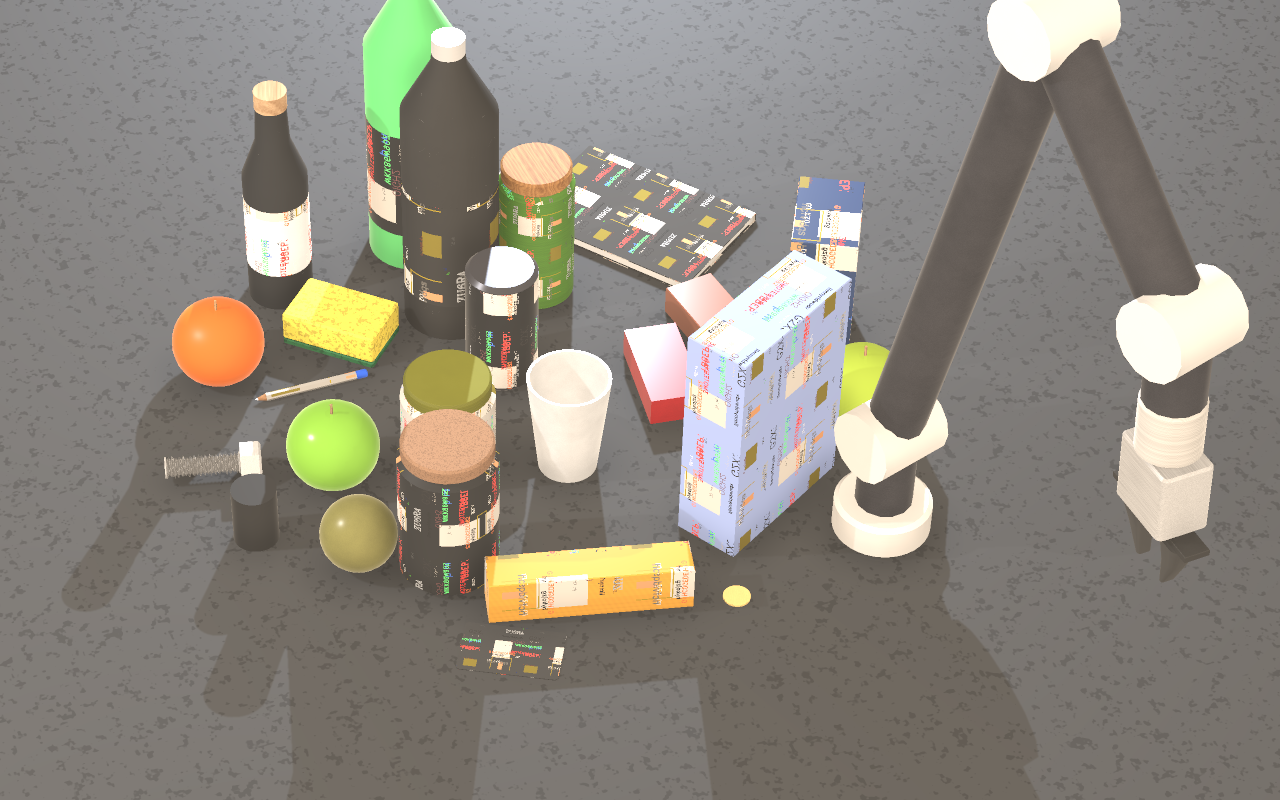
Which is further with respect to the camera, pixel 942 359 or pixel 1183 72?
pixel 1183 72

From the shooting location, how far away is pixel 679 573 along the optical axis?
268.8 cm

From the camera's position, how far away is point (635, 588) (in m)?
2.693

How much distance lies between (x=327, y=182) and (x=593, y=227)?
270 millimetres

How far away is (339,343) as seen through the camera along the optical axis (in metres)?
2.924

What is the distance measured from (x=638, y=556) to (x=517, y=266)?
0.313m

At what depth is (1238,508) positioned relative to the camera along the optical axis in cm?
282.7

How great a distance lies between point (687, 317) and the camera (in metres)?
2.959

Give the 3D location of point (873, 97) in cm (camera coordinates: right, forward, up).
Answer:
(23.7, 325.7, 30.7)

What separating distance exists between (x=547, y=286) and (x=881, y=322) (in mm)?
314

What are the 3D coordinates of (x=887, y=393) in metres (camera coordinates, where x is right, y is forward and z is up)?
(0.205, 2.656, 0.005)

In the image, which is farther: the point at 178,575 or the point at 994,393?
the point at 994,393

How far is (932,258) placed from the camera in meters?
2.529

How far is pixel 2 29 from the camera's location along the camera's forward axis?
10.823ft

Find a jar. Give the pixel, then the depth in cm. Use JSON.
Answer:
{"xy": [540, 214], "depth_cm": 291.3}

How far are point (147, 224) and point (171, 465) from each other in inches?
14.27

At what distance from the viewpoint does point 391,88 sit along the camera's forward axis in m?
2.895

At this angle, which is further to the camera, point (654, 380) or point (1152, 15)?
point (1152, 15)

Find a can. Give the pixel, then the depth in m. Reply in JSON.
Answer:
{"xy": [502, 313], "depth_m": 2.845}
